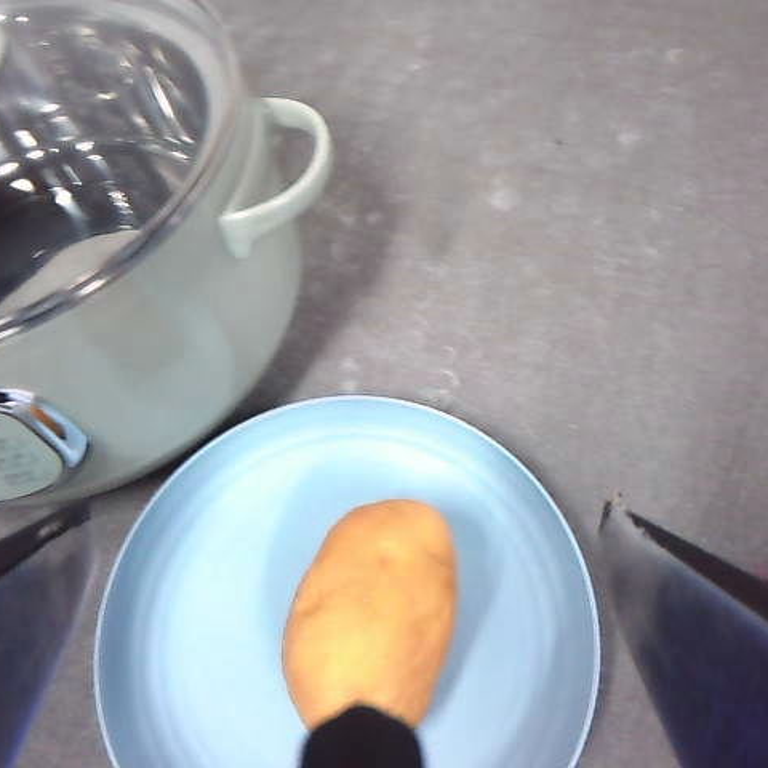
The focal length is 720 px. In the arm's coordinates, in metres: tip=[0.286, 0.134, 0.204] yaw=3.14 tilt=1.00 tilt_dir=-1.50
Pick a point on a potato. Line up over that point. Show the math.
Potato: pixel (373, 608)
Spot straight below the gripper: (388, 695)
Offset right in the image ≈ -0.004 m
Offset up in the image ≈ 0.027 m
Image right, in the arm's axes = (cos(yaw), sin(yaw)) = (cos(3.14), sin(3.14)) = (-1.000, 0.002)
Image up, in the arm's axes = (-sin(yaw), cos(yaw)) = (-0.002, -1.000)
Move = offset right × image right + offset up × image up = -0.004 × (-1.000, 0.002) + 0.027 × (-0.002, -1.000) = (0.004, -0.027) m
New position = tip + move = (0.286, 0.134) + (0.004, -0.027) = (0.290, 0.107) m
Length of the move = √(0.004² + (-0.027)²) = 0.027 m
Lined up already (within 0.02 m)? 0.027 ≥ 0.02, so no
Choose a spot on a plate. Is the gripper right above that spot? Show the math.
Plate: pixel (208, 576)
Spot straight below the gripper: (388, 695)
Offset right in the image ≈ -0.081 m
Offset up in the image ≈ 0.061 m
Image right, in the arm's axes = (cos(yaw), sin(yaw)) = (cos(3.14), sin(3.14)) = (-1.000, 0.002)
Image up, in the arm's axes = (-sin(yaw), cos(yaw)) = (-0.002, -1.000)
Move = offset right × image right + offset up × image up = -0.081 × (-1.000, 0.002) + 0.061 × (-0.002, -1.000) = (0.081, -0.061) m
New position = tip + move = (0.286, 0.134) + (0.081, -0.061) = (0.367, 0.073) m
Length of the move = √(0.081² + (-0.061)²) = 0.101 m
Lined up (within 0.02 m)? 0.101 ≥ 0.02, so no
